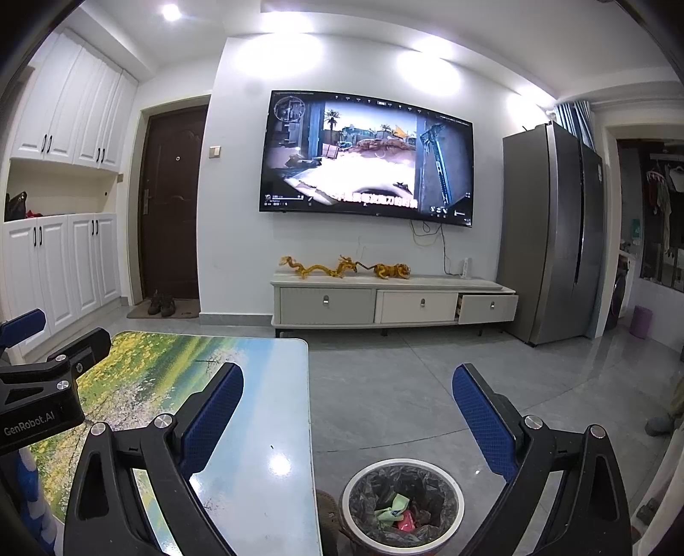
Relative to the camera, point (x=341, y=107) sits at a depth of 1.5 metres.
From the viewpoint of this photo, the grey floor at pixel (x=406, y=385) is 1.2 metres away.
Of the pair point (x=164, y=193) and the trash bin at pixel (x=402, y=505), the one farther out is point (x=164, y=193).
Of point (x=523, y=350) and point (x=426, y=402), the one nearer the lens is point (x=426, y=402).
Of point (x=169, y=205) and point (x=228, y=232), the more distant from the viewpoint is point (x=169, y=205).
